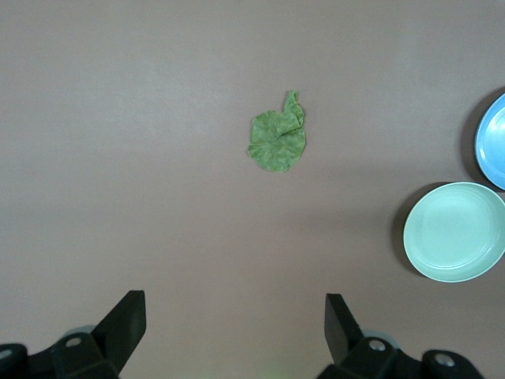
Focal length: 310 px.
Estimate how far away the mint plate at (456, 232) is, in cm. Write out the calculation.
Actual size ≈ 19.7 cm
Edge pixels: (453, 182), (453, 282)
Size in pixels = 282 − 182 = 100 px
Depth = focal length × actual size ÷ size in pixels = 310 × 19.7 ÷ 100 = 61.1 cm
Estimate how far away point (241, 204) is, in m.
0.604
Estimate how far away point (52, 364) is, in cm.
10.0
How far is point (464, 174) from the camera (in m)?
0.579
